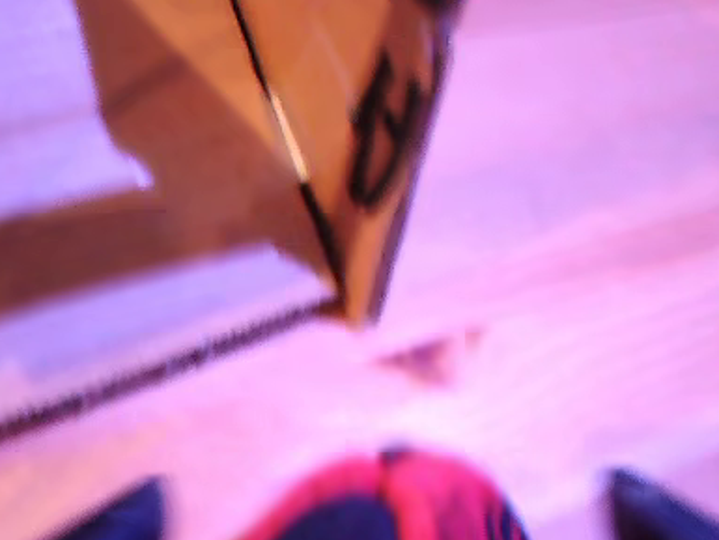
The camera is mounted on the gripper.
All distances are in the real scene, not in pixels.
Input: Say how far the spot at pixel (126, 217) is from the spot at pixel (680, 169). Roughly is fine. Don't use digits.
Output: one hundred fifty-five millimetres
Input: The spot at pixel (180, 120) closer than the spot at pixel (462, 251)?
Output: yes
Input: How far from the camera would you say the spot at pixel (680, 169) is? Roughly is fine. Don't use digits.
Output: two hundred forty millimetres
